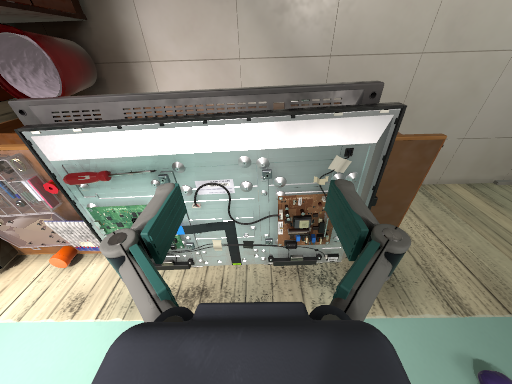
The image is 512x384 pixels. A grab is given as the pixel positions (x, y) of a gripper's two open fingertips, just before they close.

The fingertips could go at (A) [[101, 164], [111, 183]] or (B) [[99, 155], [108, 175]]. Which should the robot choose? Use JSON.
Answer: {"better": "A", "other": "finger_hits_object"}

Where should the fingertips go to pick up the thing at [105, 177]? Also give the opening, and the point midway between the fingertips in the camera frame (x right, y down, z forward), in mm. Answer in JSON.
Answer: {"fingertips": [[107, 164], [117, 182]], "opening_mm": 41, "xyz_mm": [-293, -38, 412]}

